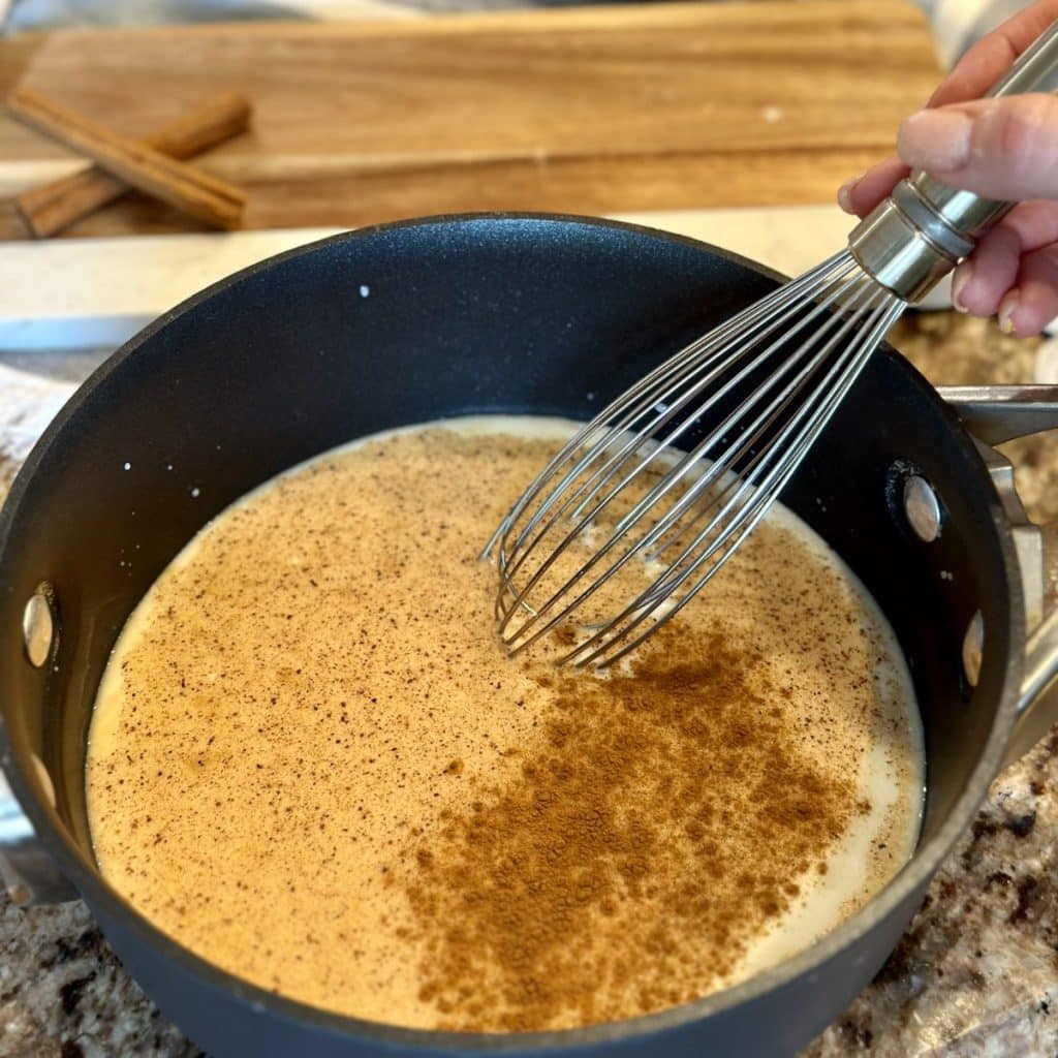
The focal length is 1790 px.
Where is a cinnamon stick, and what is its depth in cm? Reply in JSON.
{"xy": [132, 160], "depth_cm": 52.6}
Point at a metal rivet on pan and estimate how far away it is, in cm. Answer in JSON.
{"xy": [973, 649], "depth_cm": 37.7}
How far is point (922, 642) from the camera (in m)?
0.409
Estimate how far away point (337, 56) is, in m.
0.598
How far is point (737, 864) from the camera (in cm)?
37.5
